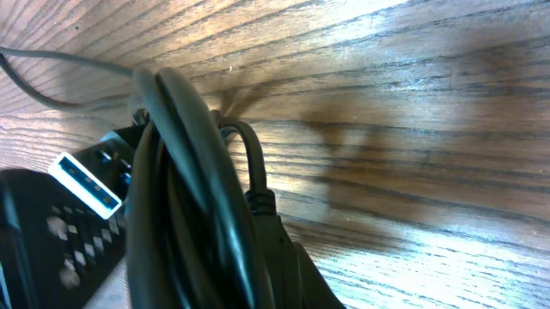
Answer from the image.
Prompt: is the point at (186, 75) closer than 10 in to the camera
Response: Yes.

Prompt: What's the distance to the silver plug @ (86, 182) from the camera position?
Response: Approximately 4.1 in.

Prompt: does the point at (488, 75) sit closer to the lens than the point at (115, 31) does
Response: Yes.

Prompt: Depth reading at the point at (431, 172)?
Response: Approximately 3.4 in.

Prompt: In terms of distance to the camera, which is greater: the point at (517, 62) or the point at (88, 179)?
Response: The point at (88, 179).

